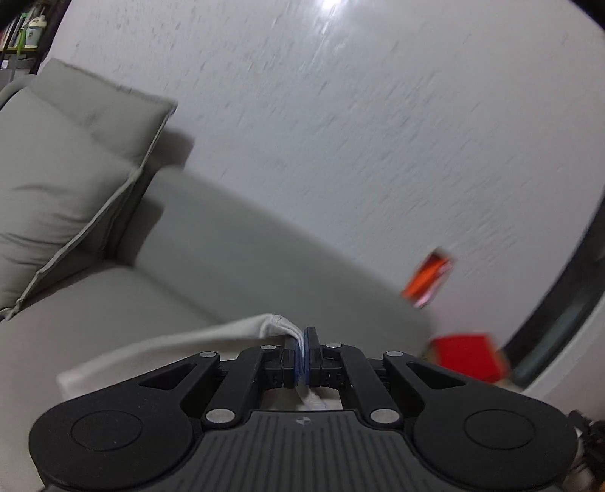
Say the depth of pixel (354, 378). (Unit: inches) approximately 3.1 in
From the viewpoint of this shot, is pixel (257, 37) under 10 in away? no
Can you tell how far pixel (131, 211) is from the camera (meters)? approximately 0.655 m
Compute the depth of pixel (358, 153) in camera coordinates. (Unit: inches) approximately 25.4 in
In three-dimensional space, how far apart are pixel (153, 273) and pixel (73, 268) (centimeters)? approximately 22.7 cm
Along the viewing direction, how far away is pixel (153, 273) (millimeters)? approximately 664 mm
